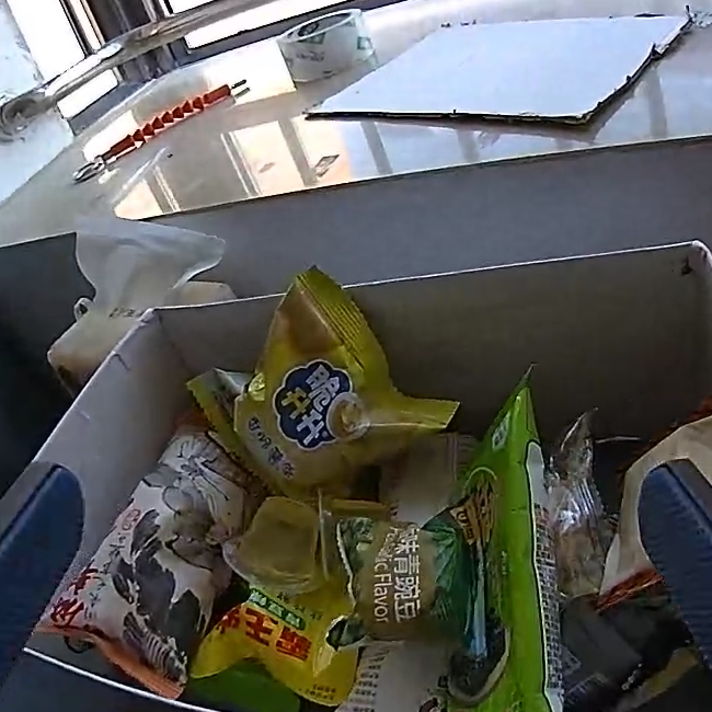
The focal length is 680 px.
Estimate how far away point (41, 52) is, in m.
0.847
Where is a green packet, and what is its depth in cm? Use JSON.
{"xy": [503, 676], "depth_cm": 18.2}
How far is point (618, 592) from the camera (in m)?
0.191
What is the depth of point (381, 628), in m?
0.215
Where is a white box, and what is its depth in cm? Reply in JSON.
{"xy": [630, 335], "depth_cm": 27.7}
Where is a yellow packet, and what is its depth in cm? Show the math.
Position in the image: (320, 409)
Opposite edges: (255, 467), (378, 344)
Span in pixels = √((378 − 255)² + (467 − 344)²) = 174 px
Real span ≈ 8.1 cm
Distance from the camera = focal length × real span / span in pixels = 680 × 8.1 / 174 = 31.7 cm
